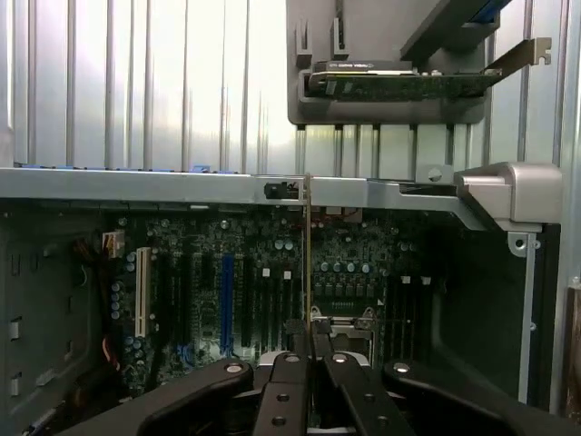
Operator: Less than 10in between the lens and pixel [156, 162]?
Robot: No
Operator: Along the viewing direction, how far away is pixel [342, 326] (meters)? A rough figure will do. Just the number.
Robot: 0.36
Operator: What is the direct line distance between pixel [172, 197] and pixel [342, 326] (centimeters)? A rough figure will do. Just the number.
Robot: 23
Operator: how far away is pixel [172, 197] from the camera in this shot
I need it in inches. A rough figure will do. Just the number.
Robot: 8
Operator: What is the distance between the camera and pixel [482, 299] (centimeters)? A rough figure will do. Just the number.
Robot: 27
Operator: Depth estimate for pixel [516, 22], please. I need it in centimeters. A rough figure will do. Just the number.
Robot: 38
